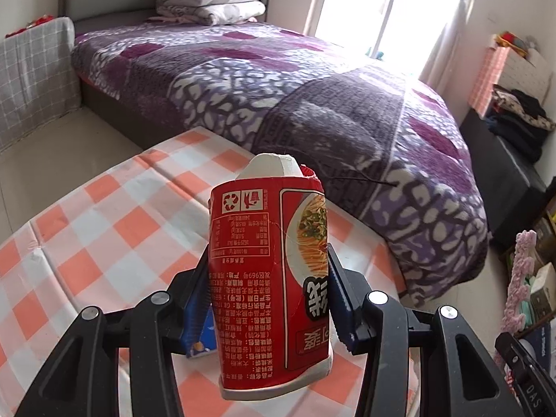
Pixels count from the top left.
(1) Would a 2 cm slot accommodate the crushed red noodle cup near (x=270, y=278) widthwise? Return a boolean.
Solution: False
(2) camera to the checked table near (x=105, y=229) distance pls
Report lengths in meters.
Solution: Roughly 0.306 m from the viewpoint.
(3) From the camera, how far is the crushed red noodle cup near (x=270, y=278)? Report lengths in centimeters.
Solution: It's roughly 8.2 cm from the lens.
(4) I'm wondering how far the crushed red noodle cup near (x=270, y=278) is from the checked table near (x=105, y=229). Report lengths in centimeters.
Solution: I'd say 33.1 cm.
